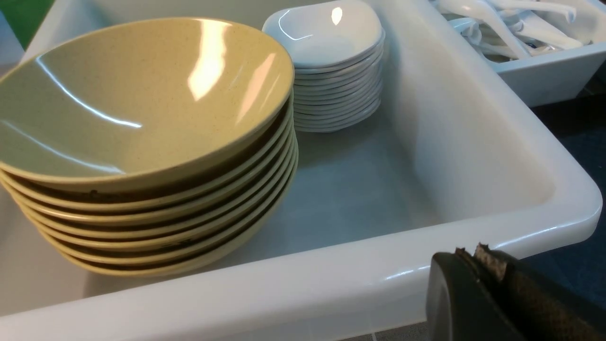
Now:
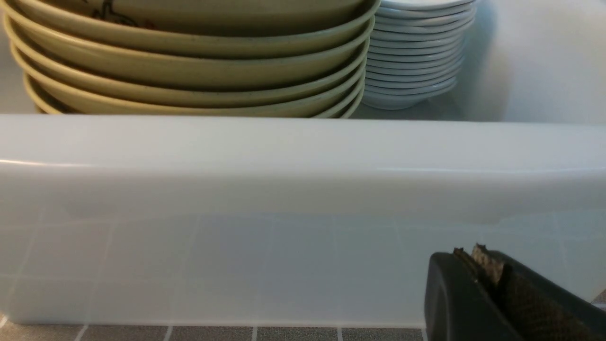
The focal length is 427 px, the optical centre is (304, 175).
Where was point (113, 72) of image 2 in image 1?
[109, 226]
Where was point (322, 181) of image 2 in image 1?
[259, 316]
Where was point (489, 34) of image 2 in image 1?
[398, 62]
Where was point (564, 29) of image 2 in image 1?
[443, 75]
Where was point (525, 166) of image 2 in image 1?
[376, 279]
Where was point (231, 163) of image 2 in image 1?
[204, 316]
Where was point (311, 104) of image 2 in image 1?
[256, 199]
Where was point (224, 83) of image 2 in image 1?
[188, 214]
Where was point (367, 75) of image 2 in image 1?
[304, 116]
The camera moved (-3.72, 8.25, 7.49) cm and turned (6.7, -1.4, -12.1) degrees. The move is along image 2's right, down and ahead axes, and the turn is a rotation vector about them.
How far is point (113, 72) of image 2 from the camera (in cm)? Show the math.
In image 1: (109, 226)
Lens distortion: small
With the camera's turn undone = (109, 226) rotated by (-6.7, 1.4, 12.1) degrees = (107, 235)
Shift in y = 235 - 72 = 163 px
Pixels from centre = 235 - 175 = 60 px
Depth = (focal length × move down - pixels from centre × move ahead) / shift = (427 × 8.25 - 60 × 7.49) / 163 = (3522.75 - 449.4) / 163 = 3073.35 / 163 = 18.9 cm
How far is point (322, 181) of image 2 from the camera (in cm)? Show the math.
In image 1: (259, 316)
Lens distortion: small
With the camera's turn undone = (259, 316) rotated by (-6.7, 1.4, 12.1) degrees = (233, 361)
Shift in y = 361 - 181 = 180 px
Pixels from centre = 361 - 175 = 186 px
Depth = (focal length × move down - pixels from centre × move ahead) / shift = (427 × 8.25 - 186 × 7.49) / 180 = (3522.75 - 1393.14) / 180 = 2129.61 / 180 = 11.8 cm
